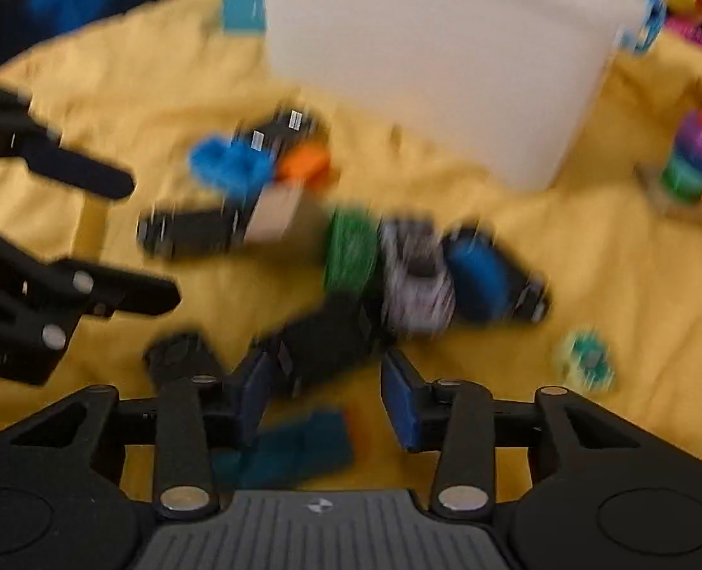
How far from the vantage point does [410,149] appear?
305mm

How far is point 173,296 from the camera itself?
0.169 metres

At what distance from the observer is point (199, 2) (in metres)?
0.432

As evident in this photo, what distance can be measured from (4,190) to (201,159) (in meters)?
0.139

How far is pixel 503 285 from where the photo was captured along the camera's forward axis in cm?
20.5

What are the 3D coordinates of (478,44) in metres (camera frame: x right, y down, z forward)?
(0.072, -0.132, 0.232)

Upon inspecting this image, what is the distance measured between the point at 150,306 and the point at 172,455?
0.356ft

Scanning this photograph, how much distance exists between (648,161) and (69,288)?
1.324 ft

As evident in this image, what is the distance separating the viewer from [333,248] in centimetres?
21.3

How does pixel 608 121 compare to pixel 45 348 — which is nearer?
pixel 45 348

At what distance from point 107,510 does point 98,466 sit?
16 millimetres

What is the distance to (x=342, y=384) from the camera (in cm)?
20.0

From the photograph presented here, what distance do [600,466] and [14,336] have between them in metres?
0.128

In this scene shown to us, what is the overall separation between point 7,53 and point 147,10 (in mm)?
338

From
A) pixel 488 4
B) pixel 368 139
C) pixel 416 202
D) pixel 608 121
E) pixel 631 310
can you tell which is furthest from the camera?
pixel 608 121

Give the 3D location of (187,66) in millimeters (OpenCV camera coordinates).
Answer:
(-136, -181, 349)

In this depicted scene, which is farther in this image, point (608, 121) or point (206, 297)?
point (608, 121)

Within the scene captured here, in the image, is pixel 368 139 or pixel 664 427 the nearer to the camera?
pixel 664 427

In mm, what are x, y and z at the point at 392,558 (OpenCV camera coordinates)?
(5, 32, 49)

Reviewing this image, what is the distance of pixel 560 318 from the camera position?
0.226 metres

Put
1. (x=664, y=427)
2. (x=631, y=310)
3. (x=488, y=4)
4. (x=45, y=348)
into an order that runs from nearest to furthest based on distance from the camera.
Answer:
(x=45, y=348)
(x=664, y=427)
(x=488, y=4)
(x=631, y=310)

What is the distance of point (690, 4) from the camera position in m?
0.371

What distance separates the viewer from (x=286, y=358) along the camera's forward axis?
193mm
